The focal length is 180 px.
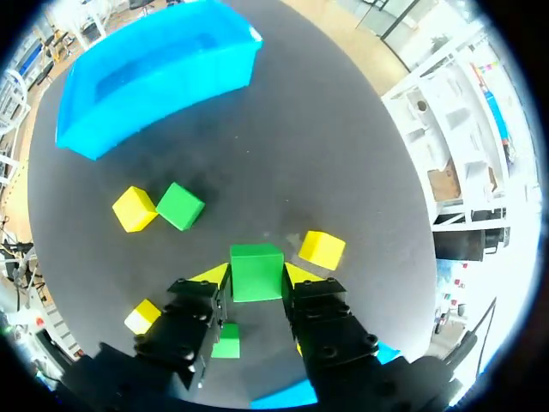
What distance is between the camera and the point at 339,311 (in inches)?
2.50

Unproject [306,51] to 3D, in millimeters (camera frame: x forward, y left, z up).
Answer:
(212, -68, 239)

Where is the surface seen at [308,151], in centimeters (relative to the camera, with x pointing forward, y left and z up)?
(18.9, -4.8, 5.4)

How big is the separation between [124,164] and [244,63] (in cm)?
16.8

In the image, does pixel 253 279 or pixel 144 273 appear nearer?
pixel 253 279

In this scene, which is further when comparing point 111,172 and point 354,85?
point 354,85

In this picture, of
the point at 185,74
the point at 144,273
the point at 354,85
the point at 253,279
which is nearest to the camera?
the point at 253,279

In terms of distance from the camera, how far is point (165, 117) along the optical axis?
168 mm

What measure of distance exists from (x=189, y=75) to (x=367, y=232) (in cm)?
25.2

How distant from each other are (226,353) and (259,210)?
0.488ft

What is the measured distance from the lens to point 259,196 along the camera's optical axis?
0.175m

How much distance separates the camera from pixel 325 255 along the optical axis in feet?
0.495

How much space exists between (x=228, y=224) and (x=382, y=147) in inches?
8.94

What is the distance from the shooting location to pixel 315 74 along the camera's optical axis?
0.679 feet

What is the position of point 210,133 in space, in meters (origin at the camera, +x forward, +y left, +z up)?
(0.175, 0.056, 0.070)

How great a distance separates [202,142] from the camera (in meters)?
0.173

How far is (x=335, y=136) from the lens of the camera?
0.197m

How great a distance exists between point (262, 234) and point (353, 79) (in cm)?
27.7

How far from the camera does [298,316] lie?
0.212 ft

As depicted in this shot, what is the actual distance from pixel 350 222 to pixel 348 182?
0.046m

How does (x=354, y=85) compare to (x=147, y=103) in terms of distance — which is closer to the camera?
(x=147, y=103)

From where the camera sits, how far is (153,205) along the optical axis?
0.512 feet

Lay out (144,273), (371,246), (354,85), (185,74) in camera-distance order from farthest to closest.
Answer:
1. (354,85)
2. (371,246)
3. (144,273)
4. (185,74)
